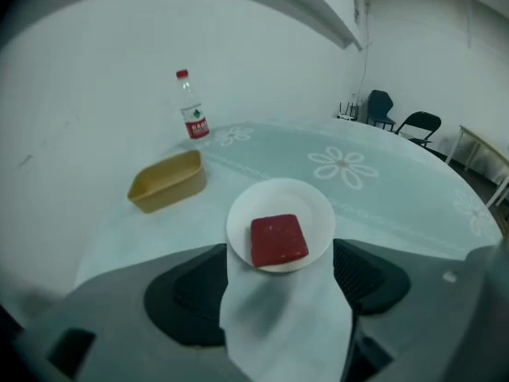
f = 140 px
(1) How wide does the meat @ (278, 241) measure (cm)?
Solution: 6.2 centimeters
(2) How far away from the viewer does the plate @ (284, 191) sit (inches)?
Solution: 9.3 inches
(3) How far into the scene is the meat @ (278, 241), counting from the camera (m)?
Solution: 0.150 meters
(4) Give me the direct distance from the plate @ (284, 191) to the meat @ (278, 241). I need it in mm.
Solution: 100 millimeters
